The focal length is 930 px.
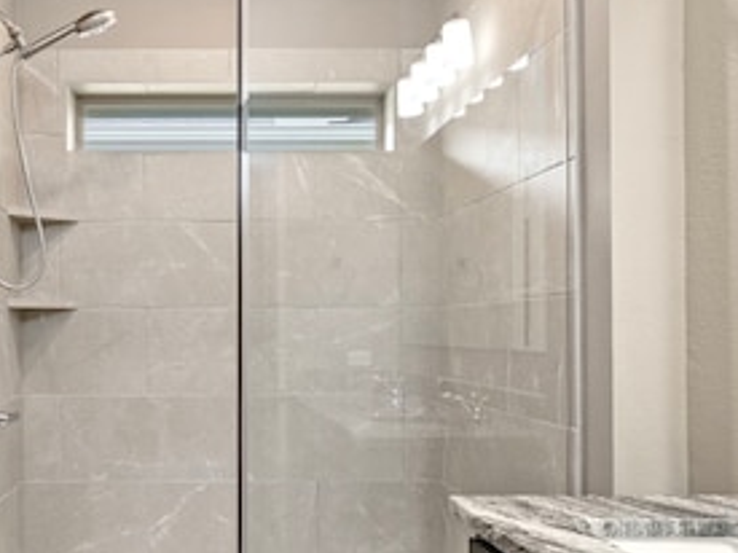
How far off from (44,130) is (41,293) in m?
0.55

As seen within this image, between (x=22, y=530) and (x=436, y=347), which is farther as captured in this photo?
(x=22, y=530)

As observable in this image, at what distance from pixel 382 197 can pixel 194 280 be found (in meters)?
1.12

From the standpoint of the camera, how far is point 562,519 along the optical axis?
1.47 metres

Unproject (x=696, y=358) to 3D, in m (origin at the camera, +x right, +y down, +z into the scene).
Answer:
(0.65, 0.17, 2.01)

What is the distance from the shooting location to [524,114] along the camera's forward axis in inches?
88.7

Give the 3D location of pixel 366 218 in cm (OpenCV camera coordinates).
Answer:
(-1, -13, 220)

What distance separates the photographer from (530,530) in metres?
1.37

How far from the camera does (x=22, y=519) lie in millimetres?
2971

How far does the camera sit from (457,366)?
87.8 inches

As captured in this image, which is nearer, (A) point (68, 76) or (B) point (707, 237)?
(B) point (707, 237)

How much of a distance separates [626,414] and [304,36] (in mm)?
1100

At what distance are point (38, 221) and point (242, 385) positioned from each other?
3.60 feet

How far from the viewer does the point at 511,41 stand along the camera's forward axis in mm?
2254

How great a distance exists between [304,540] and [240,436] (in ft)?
0.96

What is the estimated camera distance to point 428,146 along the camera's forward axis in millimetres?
2215

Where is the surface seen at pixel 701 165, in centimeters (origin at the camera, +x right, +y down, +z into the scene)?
(65, -22, 202)

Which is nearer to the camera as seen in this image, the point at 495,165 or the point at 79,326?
the point at 495,165

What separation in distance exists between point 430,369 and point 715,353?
1.93 feet

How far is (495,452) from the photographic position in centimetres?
223

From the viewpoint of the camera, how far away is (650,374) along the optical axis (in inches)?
81.7
